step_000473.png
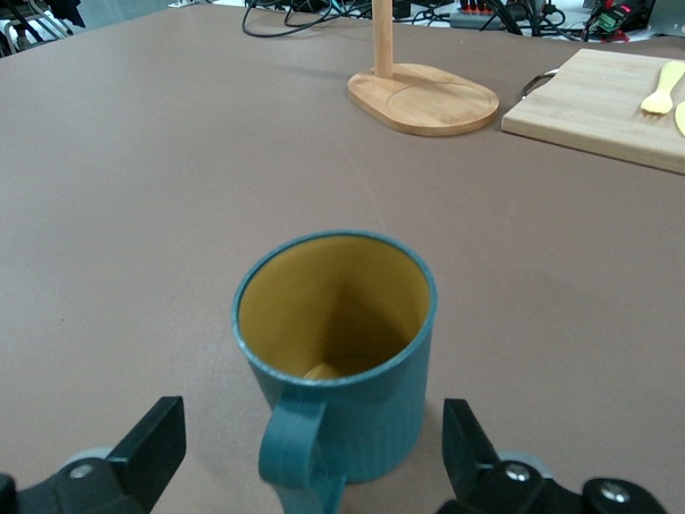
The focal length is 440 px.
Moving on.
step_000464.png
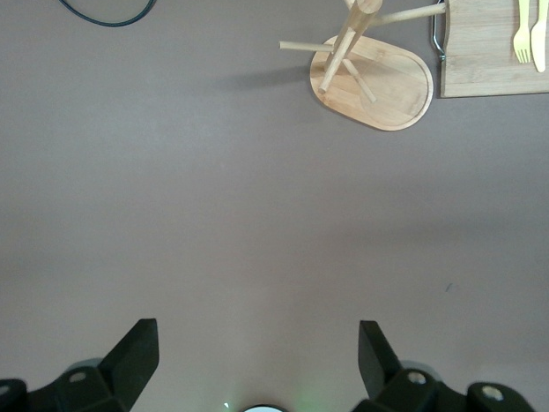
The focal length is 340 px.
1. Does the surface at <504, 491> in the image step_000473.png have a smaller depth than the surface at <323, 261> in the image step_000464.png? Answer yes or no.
Yes.
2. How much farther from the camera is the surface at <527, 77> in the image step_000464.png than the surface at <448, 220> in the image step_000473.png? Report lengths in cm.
21.2
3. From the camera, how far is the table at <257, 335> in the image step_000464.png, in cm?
69.2
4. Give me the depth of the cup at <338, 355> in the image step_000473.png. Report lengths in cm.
26.5
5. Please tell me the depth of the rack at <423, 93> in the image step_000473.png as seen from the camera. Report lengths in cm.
53.8
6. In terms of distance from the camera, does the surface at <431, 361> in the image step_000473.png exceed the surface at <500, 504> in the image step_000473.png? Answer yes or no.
Yes.
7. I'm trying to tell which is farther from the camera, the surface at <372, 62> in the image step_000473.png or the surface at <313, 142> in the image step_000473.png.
surface at <372, 62> in the image step_000473.png
